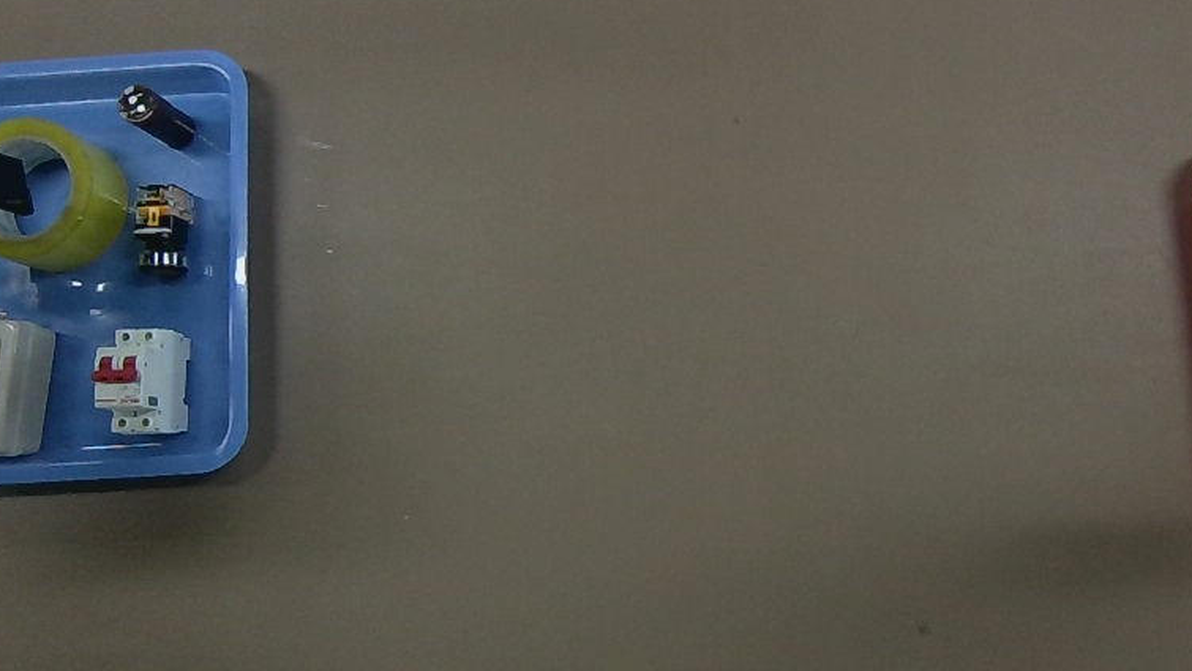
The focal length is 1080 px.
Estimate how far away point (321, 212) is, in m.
0.873
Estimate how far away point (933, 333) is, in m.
0.856
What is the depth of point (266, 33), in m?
0.882
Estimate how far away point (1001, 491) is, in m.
0.844
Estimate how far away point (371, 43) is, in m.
0.883
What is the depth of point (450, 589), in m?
0.838
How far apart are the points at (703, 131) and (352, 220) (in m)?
0.291
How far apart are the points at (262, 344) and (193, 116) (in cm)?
19.5
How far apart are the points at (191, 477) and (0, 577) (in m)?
0.171
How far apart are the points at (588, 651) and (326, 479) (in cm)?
24.5
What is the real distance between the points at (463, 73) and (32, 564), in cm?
51.1
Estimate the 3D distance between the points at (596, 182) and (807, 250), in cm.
18.0
